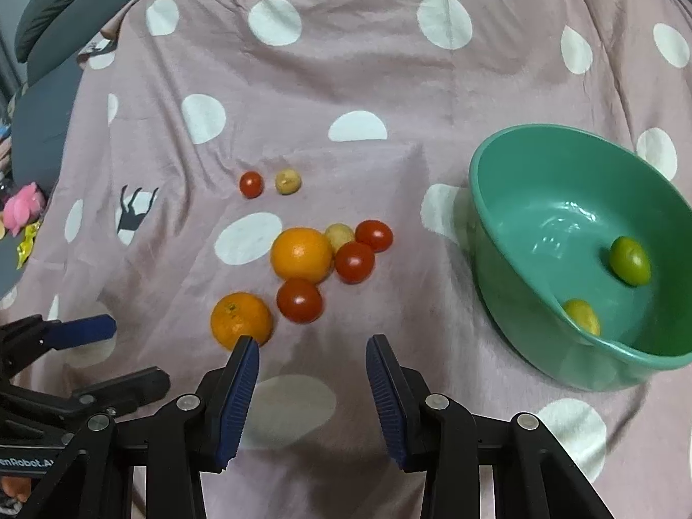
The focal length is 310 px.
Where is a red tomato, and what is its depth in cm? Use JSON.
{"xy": [355, 258], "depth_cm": 21.9}
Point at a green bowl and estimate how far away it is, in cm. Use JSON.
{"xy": [556, 193], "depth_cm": 20.8}
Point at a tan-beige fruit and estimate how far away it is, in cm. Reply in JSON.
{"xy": [286, 180], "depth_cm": 31.7}
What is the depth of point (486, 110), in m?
0.31
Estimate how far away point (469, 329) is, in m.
0.15
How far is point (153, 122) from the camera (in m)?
0.35
